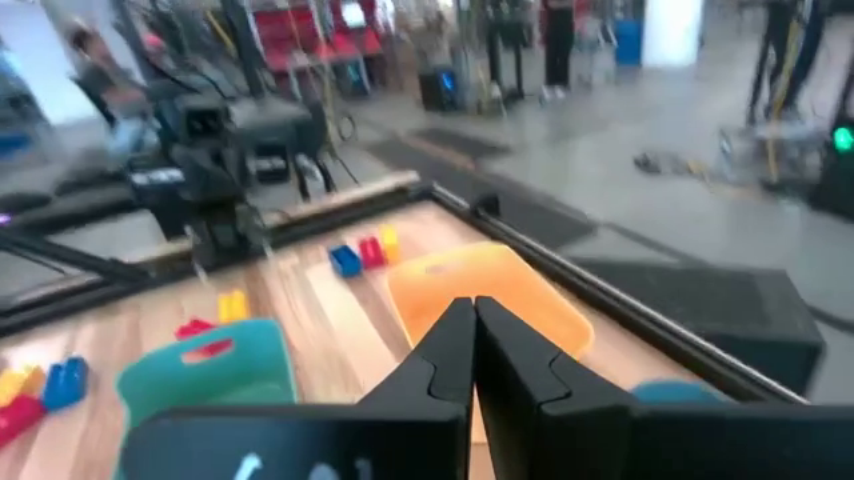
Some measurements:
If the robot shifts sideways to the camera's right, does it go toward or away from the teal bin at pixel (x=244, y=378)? away from
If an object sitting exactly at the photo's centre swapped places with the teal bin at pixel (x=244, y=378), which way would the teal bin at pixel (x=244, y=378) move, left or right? right
